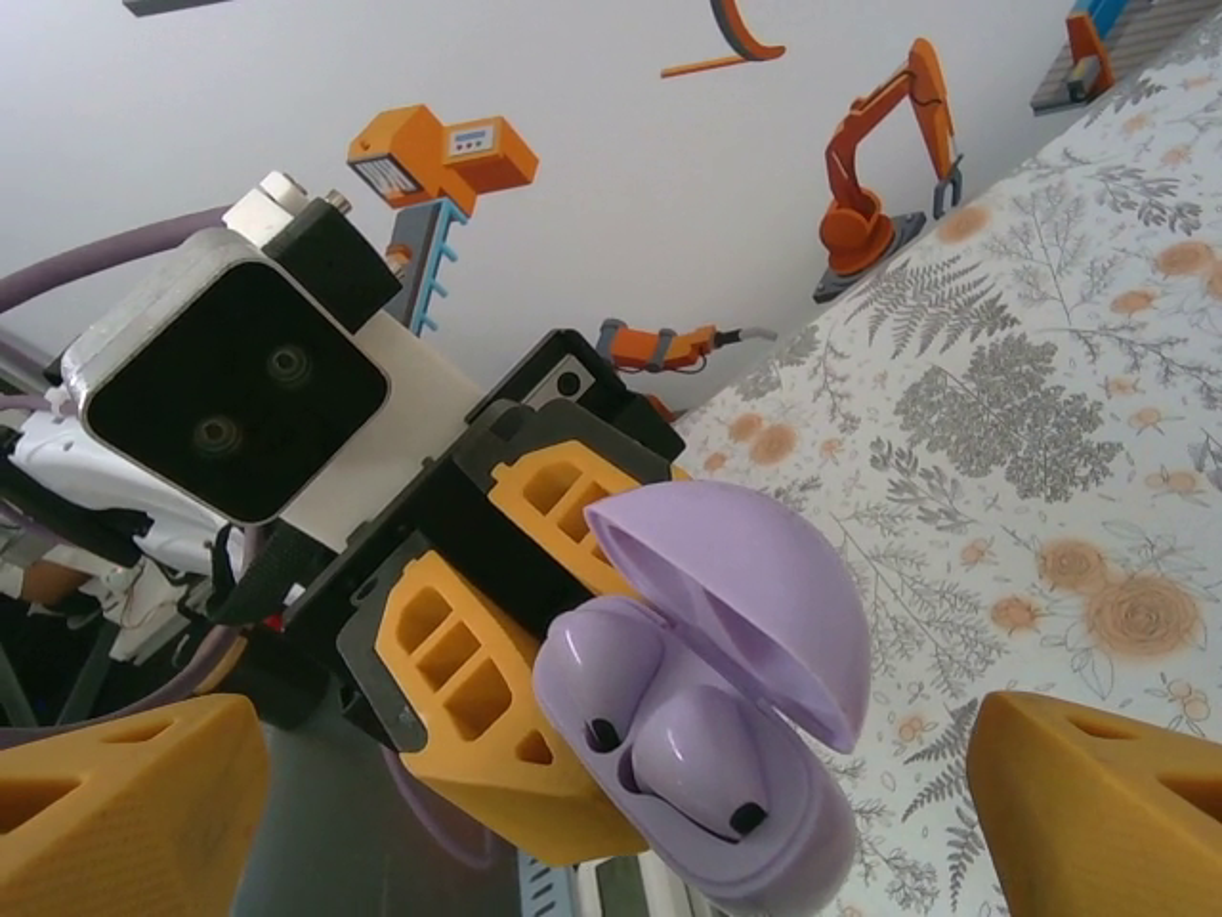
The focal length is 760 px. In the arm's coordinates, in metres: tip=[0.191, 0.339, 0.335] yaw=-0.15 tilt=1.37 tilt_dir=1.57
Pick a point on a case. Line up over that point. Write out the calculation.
Case: at (764, 841)
Where the gripper would land: (617, 731)
Gap right in the image ≈ 0.014 m
Gap up in the image ≈ -0.015 m
Image right, in the arm's axes = (cos(yaw), sin(yaw)) = (cos(-0.15), sin(-0.15)) = (0.989, -0.149)
Image up, in the arm's axes = (-sin(yaw), cos(yaw)) = (0.149, 0.989)
Move = gap right · image right + gap up · image up = 0.014 · (0.989, -0.149) + (-0.015) · (0.149, 0.989) = (0.012, -0.017) m
New position = tip + move = (0.191, 0.339) + (0.012, -0.017) = (0.203, 0.322) m
Length of the move = √(0.012² + (-0.017)²) = 0.021 m
Lined up already (within 0.02 m)? 0.021 ≥ 0.02, so no
